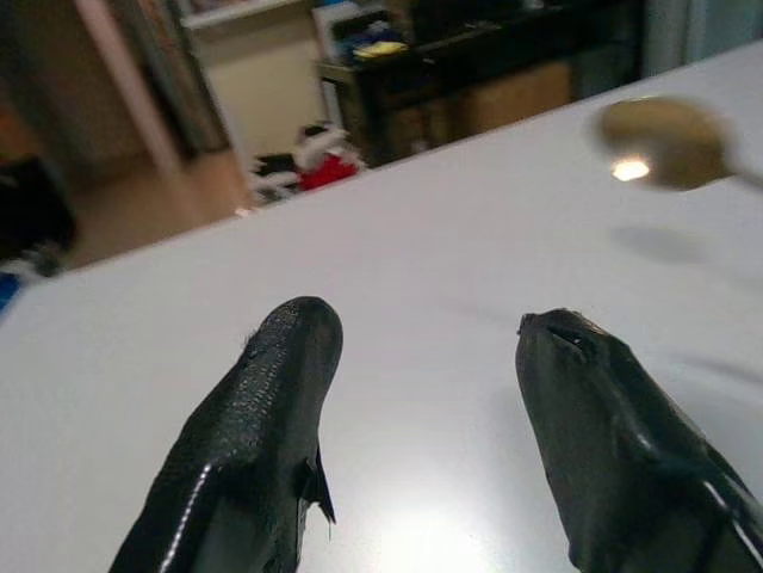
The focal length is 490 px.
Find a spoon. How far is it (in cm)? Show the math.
Position in the image: (669, 143)
Edge pixels: (680, 99), (680, 190)
Size in pixels = 190 - 99 = 91 px
Actual size: about 4.0 cm
Distance from the camera = focal length * actual size / size in pixels = 490 * 4.0 / 91 = 21.5 cm
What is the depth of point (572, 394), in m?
0.076
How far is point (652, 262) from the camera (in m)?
0.337
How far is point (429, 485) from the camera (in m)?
0.231
